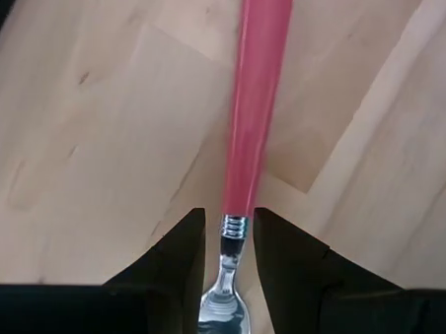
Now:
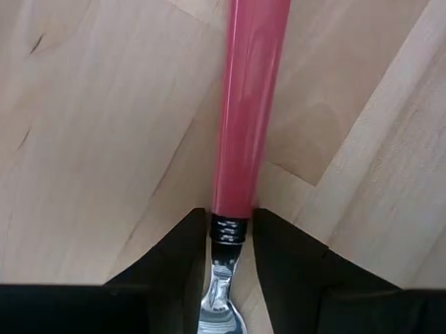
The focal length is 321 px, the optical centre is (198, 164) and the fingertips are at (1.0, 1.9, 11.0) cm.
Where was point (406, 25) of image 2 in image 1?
[375, 68]
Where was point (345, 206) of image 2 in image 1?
[331, 209]
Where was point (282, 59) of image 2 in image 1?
[278, 90]
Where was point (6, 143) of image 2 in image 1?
[56, 155]
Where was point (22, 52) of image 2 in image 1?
[72, 84]
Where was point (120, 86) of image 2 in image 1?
[149, 110]
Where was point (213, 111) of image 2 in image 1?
[223, 131]
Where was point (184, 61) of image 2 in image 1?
[200, 92]
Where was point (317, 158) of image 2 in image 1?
[307, 170]
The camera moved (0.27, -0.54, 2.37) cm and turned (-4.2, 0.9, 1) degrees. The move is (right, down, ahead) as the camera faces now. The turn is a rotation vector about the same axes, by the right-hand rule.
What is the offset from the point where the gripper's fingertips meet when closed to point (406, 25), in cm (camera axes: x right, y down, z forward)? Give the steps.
Same point in image 1: (375, 68)
Lens distortion: small
With the camera's turn undone = (375, 68) rotated by (4.2, -0.9, -1) degrees = (371, 40)
Parallax in x = 371 - 406 = -35 px
Pixels from centre = 371 - 198 = 173 px
Depth = (focal length * move right - pixels from centre * move ahead) / parallax = (321 * 0.27 - 173 * 2.37) / (-35) = (86.67 - 410.01) / (-35) = -323.34 / (-35) = 9.2 cm
Right of the camera: about 6.1 cm
Down from the camera: about -4.1 cm
Offset = (right, down, depth) - fingertips = (6.1, -4.1, 9.2) - (1.0, 1.9, 11.0) = (5.1, -6.0, -1.8) cm
Would closing now pinch that exact spot? no
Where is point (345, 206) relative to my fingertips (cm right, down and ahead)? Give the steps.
Same point in image 1: (331, 209)
Lens distortion: small
With the camera's turn undone = (331, 209) rotated by (4.2, -0.9, -1) degrees = (325, 183)
Parallax in y = 183 - 206 = -23 px
Pixels from centre = 183 - 164 = 19 px
Depth = (focal length * move down - pixels from centre * move ahead) / parallax = (321 * (-0.54) - 19 * 2.37) / (-23) = (-173.34 - 45.03) / (-23) = -218.37 / (-23) = 9.5 cm
Right of the camera = (x - centre x) * depth / focal length = (345 - 198) * 9.5 / 321 = 4.4 cm
Down from the camera = (y - centre y) * depth / focal length = (206 - 164) * 9.5 / 321 = 1.2 cm
Offset = (right, down, depth) - fingertips = (4.4, 1.2, 9.5) - (1.0, 1.9, 11.0) = (3.4, -0.7, -1.5) cm
Would closing now pinch that exact spot? maybe
